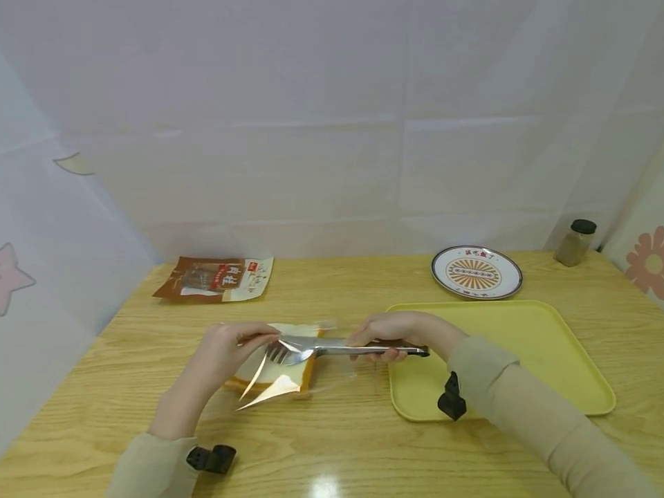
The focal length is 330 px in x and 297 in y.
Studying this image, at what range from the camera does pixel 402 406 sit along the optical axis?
433mm

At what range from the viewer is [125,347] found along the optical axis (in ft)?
1.838

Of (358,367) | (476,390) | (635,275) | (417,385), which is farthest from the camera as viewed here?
(635,275)

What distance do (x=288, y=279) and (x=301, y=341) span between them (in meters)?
0.217

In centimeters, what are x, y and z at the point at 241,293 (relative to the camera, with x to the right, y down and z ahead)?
(-16.7, 9.3, 64.0)

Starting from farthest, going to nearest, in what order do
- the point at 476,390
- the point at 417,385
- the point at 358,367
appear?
the point at 358,367 → the point at 417,385 → the point at 476,390

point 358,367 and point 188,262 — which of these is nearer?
point 358,367

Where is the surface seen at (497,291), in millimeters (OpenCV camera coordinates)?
(312, 88, 592)

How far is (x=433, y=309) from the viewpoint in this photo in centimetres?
53.2

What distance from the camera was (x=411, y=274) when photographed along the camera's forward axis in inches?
25.52

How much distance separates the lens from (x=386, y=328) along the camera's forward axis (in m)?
0.416

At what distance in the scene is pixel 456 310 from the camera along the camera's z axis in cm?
53.0

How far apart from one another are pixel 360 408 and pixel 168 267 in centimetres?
50.3

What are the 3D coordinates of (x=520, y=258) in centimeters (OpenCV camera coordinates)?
(40.4, 2.4, 66.5)

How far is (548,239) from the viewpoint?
0.668m

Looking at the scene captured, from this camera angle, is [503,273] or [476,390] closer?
[476,390]

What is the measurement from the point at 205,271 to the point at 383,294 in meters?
0.360

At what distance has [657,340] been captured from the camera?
487 millimetres

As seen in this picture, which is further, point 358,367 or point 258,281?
point 258,281

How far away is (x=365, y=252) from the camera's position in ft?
2.322

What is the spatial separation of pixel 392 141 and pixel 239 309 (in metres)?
0.417

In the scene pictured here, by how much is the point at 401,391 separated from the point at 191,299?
41.8cm

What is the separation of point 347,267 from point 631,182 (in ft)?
1.901
